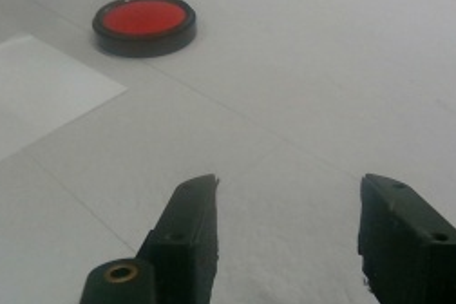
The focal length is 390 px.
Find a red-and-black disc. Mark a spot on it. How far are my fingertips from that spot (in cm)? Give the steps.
Where the fingertips would meet: pixel (285, 207), depth ~ 11.2 cm
Red-and-black disc: pixel (143, 26), depth ~ 25.6 cm
Forward = object depth - fingertip depth = 25.6 - 11.2 = 14.4 cm
Right of the fingertips ~ -8.1 cm
Down from the fingertips ~ -11.0 cm
Distance = sqrt(forward**2 + right**2 + down**2) = sqrt(14.4**2 + (-8.1)**2 + (-11.0)**2) = 19.8 cm
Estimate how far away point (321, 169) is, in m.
0.18
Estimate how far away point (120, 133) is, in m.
0.20
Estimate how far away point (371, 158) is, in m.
0.19
